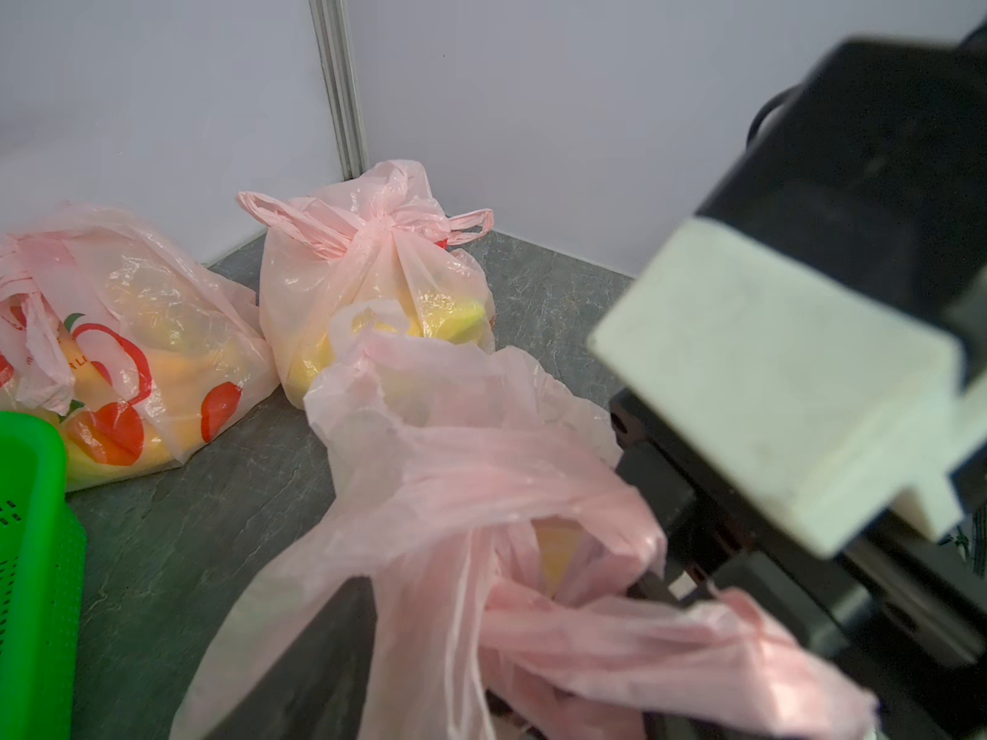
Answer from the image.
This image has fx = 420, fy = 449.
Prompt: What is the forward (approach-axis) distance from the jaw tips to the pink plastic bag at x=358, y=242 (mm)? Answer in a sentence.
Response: The approach-axis offset between the TCP and the pink plastic bag at x=358, y=242 is 292mm.

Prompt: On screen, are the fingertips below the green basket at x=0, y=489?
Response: Yes.

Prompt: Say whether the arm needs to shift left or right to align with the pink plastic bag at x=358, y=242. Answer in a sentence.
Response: Measured against the claw, the pink plastic bag at x=358, y=242 lies left.

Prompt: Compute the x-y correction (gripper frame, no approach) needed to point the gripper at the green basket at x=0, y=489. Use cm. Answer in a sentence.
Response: The sideways and vertical offset from the gripper's axis to the green basket at x=0, y=489 is 35.1cm to the left and 12.0cm down.

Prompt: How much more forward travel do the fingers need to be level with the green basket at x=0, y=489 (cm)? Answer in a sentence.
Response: Measured along the approach axis, the fingertips are short of the green basket at x=0, y=489 by 16.4cm.

